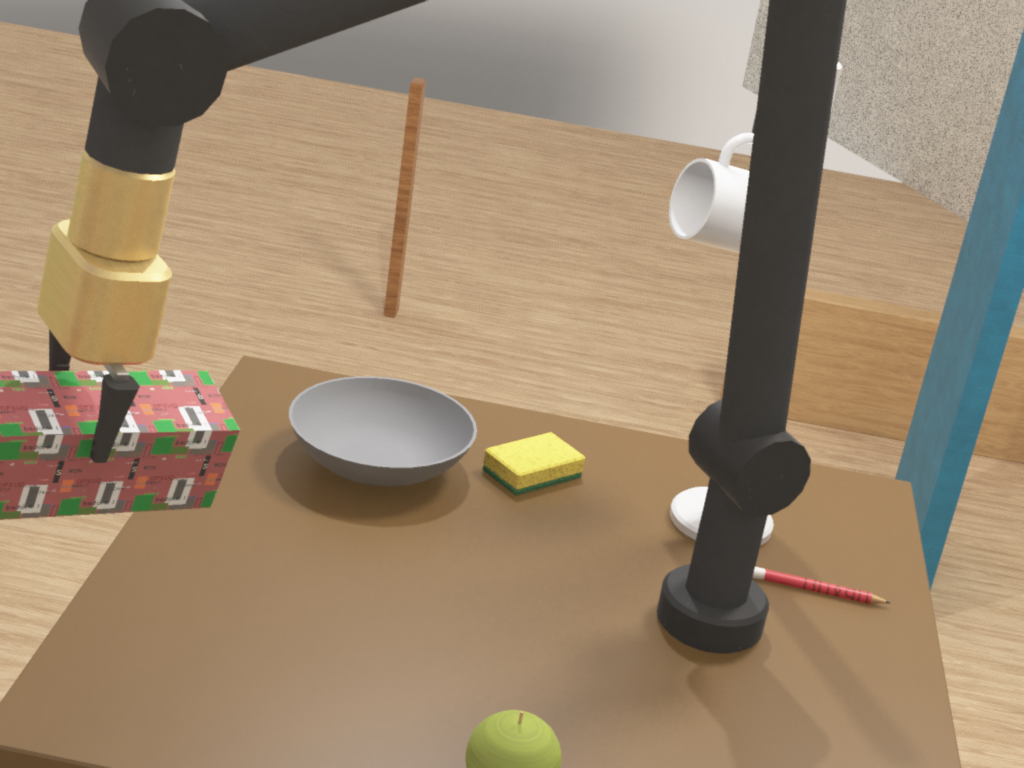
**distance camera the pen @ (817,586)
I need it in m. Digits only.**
1.47

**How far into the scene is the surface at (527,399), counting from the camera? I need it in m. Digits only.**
3.83

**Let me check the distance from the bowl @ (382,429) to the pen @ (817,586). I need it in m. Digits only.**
0.46

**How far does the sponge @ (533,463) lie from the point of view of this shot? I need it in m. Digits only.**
1.57

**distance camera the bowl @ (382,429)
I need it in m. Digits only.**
1.62

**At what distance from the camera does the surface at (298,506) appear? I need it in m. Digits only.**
1.48

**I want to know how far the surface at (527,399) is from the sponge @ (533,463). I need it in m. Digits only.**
2.27

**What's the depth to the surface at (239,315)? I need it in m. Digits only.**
4.02

